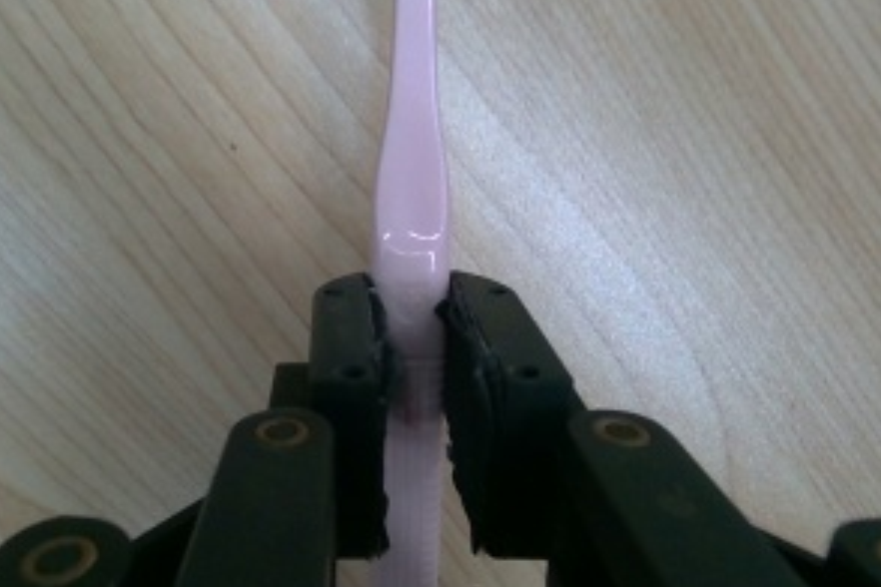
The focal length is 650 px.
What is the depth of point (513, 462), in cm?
7.7
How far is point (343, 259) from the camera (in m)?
0.13
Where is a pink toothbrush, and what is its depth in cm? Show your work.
Pixel: (409, 214)
Opposite edges: (376, 290), (444, 290)
Size in the image = 444 - 376 = 68 px
Real size ≈ 1.1 cm
Distance from the camera = focal length * real size / size in the image = 650 * 1.1 / 68 = 10.5 cm
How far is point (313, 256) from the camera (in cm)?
13.4
